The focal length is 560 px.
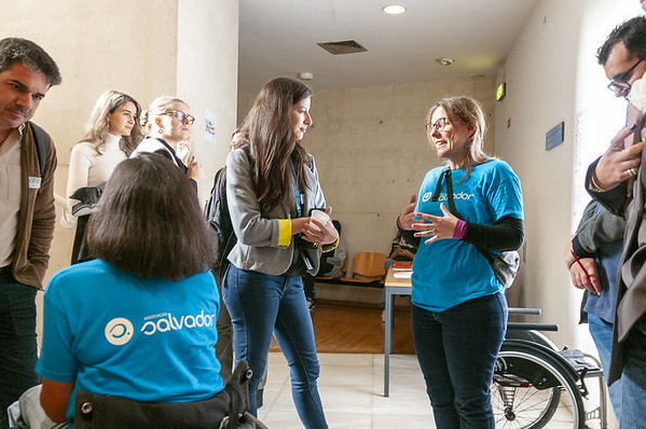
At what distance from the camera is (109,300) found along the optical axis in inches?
43.3

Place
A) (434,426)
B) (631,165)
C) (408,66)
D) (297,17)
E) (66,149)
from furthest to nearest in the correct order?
(408,66) > (297,17) > (66,149) > (434,426) > (631,165)

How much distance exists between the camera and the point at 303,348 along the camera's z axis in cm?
210

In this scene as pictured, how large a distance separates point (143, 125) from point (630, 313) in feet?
8.71

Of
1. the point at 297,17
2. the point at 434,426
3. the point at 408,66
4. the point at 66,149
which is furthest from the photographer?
the point at 408,66

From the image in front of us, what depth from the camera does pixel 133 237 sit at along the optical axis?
115cm

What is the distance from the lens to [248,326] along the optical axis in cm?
196

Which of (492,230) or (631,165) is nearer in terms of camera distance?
(631,165)

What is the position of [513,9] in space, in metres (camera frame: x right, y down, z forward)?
(1.71, -1.84, 4.95)

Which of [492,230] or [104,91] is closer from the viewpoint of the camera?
[492,230]

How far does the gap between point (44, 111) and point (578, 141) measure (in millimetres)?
3287

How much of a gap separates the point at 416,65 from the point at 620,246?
18.9 ft

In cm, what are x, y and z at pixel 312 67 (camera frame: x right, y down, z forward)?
(-13, -185, 707)

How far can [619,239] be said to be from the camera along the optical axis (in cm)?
151

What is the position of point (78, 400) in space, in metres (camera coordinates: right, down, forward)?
(-0.43, 0.32, 0.99)

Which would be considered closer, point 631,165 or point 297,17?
point 631,165

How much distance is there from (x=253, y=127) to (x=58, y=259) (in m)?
2.07

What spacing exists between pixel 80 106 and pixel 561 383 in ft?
10.2

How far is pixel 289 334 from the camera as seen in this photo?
2.10 m

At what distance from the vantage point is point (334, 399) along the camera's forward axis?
3.45 m

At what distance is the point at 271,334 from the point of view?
2.00 meters

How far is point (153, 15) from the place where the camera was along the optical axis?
3.53 metres

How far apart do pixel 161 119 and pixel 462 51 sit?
4.54 metres
